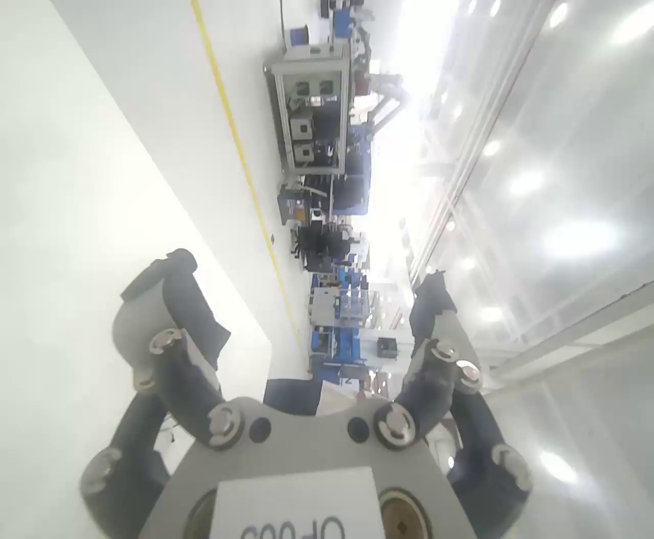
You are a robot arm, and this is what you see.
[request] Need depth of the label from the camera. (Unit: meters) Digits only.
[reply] 0.05
